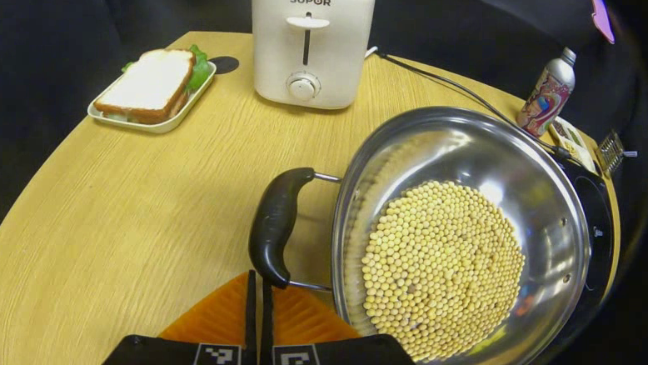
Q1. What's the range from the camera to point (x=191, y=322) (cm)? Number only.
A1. 8.6

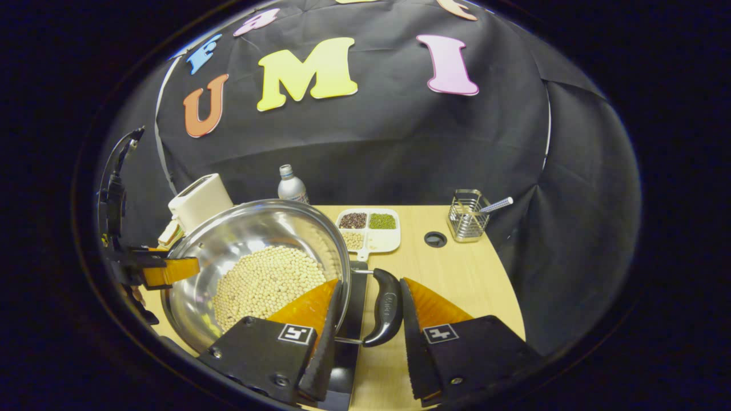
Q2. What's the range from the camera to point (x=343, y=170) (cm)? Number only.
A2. 61.2

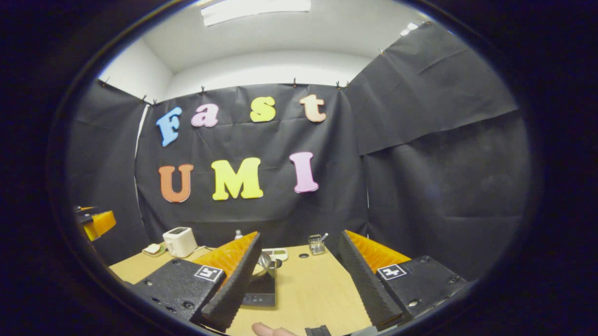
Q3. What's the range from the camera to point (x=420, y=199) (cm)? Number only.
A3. 58.2

